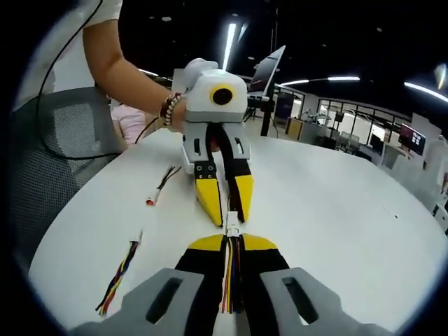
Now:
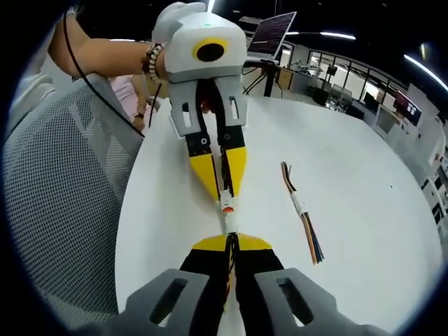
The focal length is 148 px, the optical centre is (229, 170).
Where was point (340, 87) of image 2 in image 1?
[348, 134]
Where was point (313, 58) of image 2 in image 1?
[322, 107]
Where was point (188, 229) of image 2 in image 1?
[108, 217]
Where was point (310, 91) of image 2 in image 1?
[319, 141]
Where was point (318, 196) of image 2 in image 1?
[274, 223]
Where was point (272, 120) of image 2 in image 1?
[251, 152]
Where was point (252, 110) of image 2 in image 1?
hidden
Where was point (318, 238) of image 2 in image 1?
hidden
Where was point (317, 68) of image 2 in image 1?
[325, 117]
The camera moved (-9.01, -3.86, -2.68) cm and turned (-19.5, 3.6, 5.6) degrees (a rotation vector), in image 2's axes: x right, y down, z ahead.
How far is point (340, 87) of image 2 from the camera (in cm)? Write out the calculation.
In image 1: (348, 134)
Lens distortion: too large to triangulate
Depth ≈ 308.1 cm
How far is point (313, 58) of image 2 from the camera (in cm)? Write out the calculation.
In image 1: (322, 107)
Lens distortion: too large to triangulate
Depth ≈ 371.9 cm
